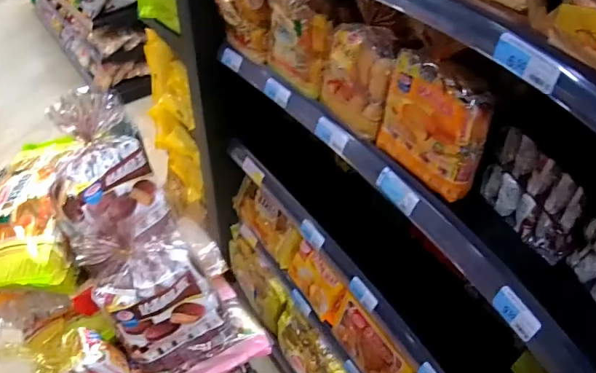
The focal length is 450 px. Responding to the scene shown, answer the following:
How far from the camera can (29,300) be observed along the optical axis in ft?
2.258

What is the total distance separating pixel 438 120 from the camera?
0.618m

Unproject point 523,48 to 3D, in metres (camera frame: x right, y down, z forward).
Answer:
(0.245, -0.155, 0.424)

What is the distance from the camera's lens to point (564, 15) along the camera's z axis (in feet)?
1.267

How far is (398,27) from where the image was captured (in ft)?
2.155

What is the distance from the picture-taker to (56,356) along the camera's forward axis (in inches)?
21.29

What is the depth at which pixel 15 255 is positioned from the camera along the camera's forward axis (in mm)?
573

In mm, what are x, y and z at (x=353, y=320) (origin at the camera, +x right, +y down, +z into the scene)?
(140, 319, 1057)

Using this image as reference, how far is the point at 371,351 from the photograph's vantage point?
1.018 m

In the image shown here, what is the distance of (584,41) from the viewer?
0.372 metres

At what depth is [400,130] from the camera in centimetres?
69.3
